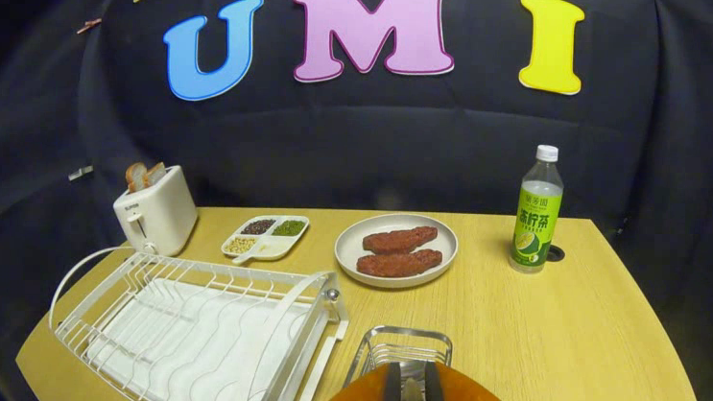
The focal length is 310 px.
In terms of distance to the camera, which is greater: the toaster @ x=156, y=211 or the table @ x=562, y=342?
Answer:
toaster
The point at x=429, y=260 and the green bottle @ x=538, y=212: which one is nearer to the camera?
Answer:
green bottle @ x=538, y=212
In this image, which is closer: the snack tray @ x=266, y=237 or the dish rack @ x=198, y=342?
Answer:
dish rack
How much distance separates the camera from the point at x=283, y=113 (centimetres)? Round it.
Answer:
68
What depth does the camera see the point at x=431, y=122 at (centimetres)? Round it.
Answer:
61
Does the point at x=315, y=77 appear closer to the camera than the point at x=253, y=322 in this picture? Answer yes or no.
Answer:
No
